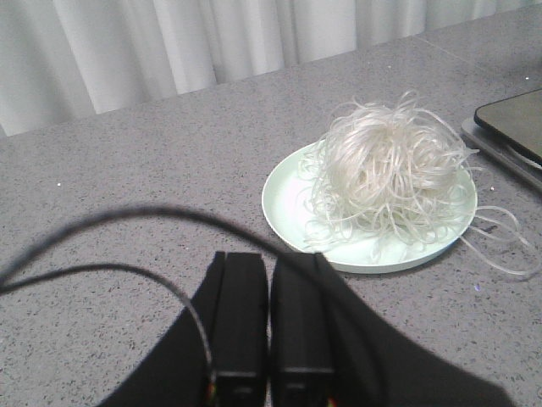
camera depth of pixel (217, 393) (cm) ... 7.5
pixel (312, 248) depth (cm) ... 34.4
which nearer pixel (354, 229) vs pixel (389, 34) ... pixel (354, 229)
